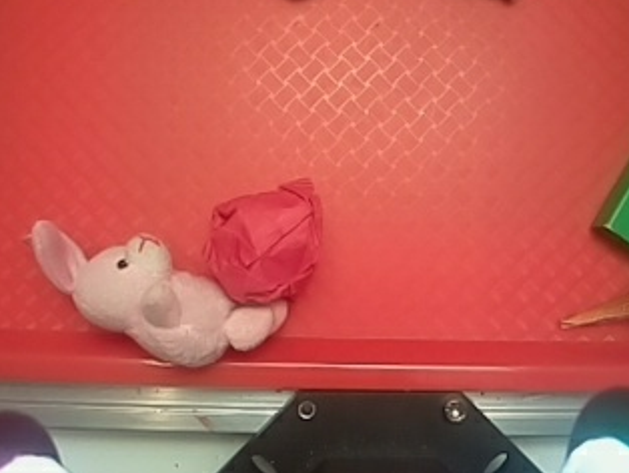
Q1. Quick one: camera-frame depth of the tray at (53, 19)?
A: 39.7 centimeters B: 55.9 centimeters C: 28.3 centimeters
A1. C

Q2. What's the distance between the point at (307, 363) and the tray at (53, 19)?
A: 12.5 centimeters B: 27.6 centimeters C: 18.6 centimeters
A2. C

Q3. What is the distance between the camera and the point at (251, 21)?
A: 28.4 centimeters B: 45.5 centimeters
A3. A

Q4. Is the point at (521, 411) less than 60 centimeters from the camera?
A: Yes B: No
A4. A

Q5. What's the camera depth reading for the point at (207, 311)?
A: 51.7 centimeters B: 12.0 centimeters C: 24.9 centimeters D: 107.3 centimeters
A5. C

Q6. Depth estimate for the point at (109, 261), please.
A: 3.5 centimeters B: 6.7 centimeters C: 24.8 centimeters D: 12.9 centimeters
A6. C

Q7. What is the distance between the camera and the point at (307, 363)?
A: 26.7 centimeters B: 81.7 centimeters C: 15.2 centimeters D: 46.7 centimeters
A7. A

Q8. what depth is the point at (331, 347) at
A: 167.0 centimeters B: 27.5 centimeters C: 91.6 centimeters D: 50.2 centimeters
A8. B

